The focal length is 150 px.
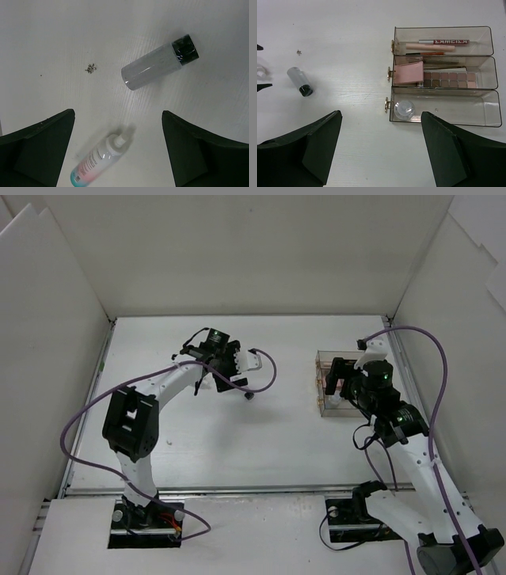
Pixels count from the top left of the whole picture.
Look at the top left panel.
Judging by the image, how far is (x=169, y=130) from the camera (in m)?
0.125

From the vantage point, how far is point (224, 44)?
0.171 m

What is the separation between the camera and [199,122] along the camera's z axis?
0.683 ft

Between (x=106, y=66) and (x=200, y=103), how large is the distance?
144 mm

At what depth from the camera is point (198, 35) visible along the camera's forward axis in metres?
0.177

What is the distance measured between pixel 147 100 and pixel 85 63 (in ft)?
0.382

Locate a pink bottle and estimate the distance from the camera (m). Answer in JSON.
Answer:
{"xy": [99, 159], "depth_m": 0.242}

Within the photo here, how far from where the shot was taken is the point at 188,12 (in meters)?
0.174

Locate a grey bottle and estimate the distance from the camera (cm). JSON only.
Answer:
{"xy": [155, 66], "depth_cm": 17.7}

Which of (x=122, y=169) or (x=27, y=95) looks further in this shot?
(x=27, y=95)

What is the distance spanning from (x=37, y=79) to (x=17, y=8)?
12.9 cm

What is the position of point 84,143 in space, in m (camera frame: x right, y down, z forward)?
(-0.078, 0.096, 0.307)

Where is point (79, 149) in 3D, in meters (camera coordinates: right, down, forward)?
(-0.090, 0.112, 0.317)

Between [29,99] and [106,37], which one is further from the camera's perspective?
[29,99]

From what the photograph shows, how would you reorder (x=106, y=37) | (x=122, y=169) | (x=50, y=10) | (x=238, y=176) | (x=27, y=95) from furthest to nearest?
(x=27, y=95), (x=122, y=169), (x=50, y=10), (x=106, y=37), (x=238, y=176)

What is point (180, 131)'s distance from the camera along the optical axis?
0.102 m

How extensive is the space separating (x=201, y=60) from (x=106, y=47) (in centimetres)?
12.9

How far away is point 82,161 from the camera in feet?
0.916

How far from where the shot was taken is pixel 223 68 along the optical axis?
0.584 feet
